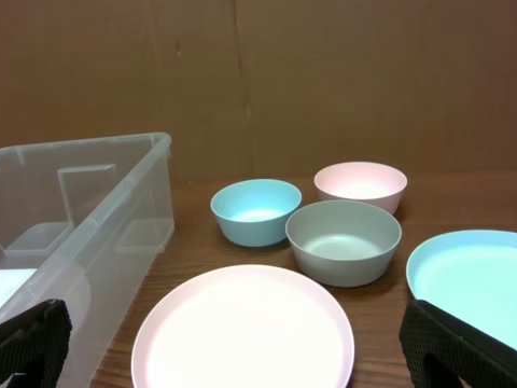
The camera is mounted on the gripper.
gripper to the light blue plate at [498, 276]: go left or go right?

right

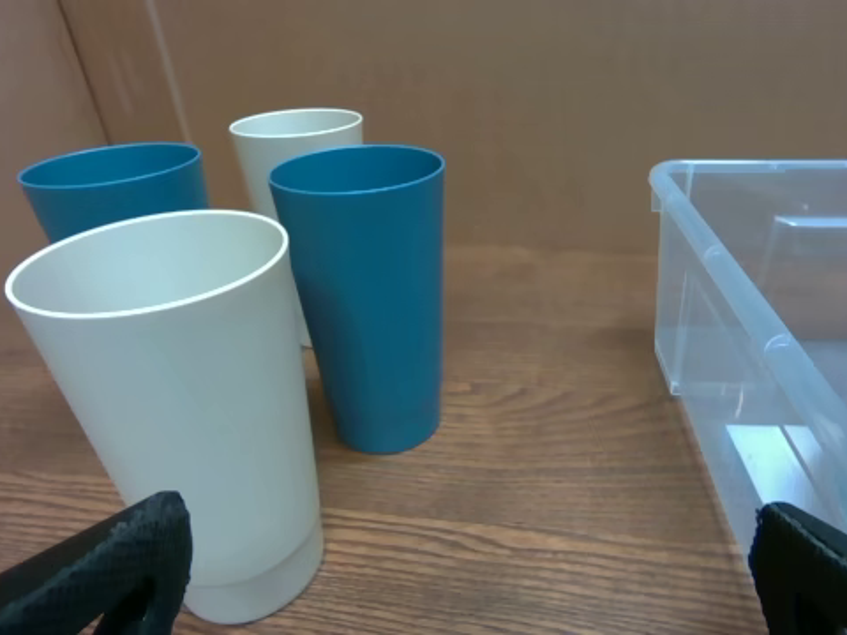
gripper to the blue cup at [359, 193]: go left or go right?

left

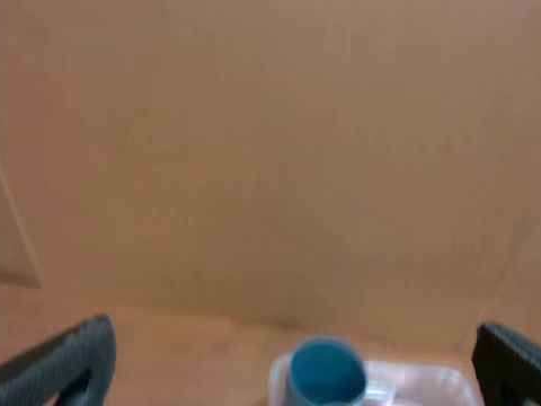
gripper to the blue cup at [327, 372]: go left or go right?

right

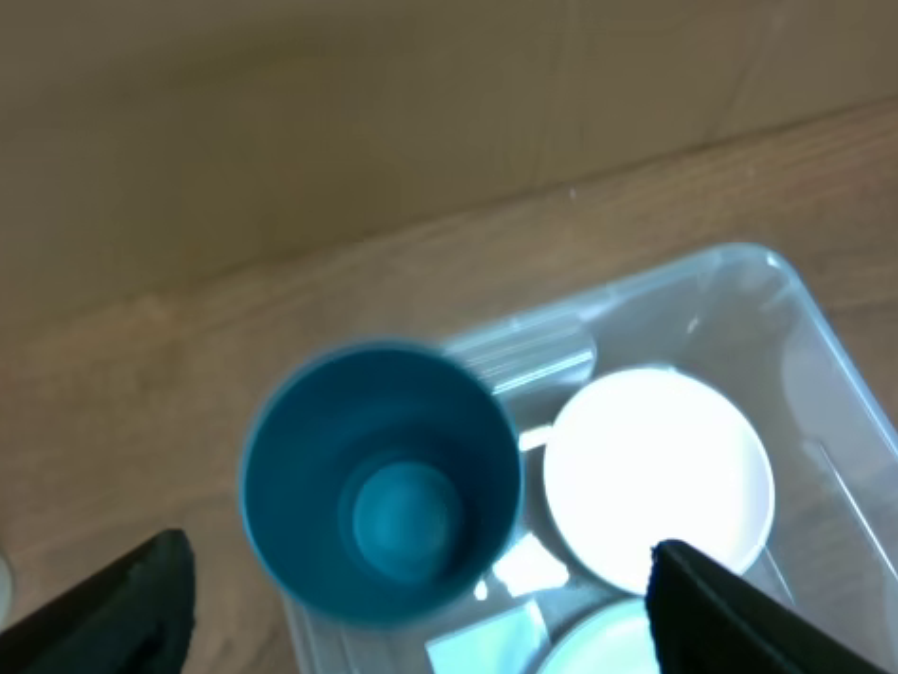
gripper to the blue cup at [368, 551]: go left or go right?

left

